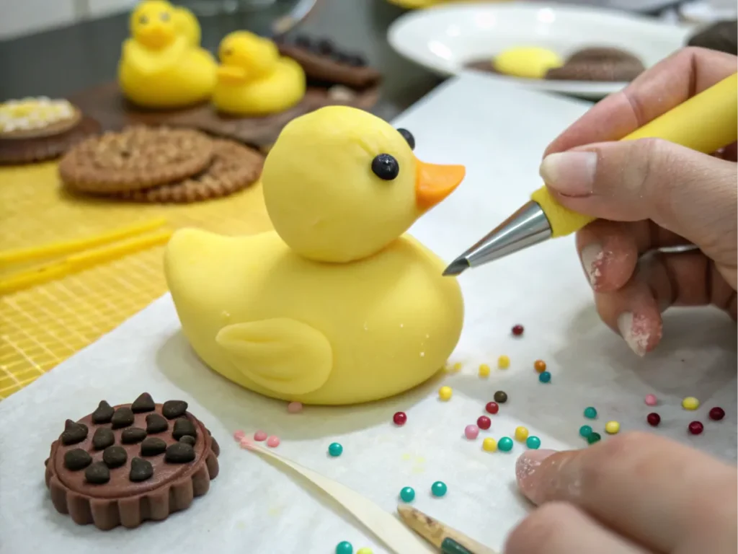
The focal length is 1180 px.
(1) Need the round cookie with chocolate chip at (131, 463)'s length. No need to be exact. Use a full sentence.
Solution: Taking its longest dimension, the round cookie with chocolate chip at (131, 463) measures about 4 cm.
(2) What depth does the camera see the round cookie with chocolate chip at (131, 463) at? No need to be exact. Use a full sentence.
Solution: From where the picture was taken, the round cookie with chocolate chip at (131, 463) is about 27 cm away.
